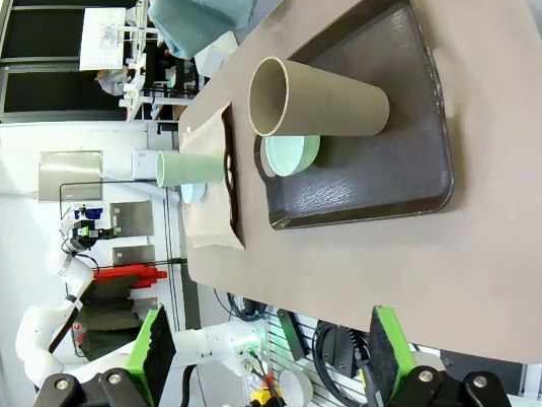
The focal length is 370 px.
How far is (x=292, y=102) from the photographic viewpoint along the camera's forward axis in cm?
35.0

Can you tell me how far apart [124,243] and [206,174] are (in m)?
3.526

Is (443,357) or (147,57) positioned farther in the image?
(147,57)

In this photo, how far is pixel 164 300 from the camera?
4.200 meters

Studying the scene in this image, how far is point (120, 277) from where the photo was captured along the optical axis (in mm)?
3808

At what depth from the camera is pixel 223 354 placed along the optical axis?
1.047 metres

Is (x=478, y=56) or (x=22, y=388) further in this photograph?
(x=22, y=388)

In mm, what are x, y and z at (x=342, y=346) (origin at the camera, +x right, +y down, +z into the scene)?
(156, 308, 744)

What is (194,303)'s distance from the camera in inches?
163.48

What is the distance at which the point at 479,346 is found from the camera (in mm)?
334

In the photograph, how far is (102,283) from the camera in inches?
146.61

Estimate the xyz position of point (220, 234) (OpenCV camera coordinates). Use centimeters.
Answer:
(-12.6, 7.8, 90.7)

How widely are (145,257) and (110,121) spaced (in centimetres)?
168.5

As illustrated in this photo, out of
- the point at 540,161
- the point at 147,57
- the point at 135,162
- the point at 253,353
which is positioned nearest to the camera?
the point at 540,161

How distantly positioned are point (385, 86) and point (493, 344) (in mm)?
332

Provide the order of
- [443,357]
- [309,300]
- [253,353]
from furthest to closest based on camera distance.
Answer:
[253,353], [309,300], [443,357]

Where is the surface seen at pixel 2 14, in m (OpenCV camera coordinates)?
(-3.163, -2.263, 3.100)

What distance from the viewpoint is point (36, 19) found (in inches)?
138.38

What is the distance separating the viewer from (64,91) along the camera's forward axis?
3.747 metres

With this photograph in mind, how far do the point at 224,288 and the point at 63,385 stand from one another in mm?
909

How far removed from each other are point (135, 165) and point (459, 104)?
417.7cm

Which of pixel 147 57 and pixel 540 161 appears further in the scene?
pixel 147 57

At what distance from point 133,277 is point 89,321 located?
0.729 m
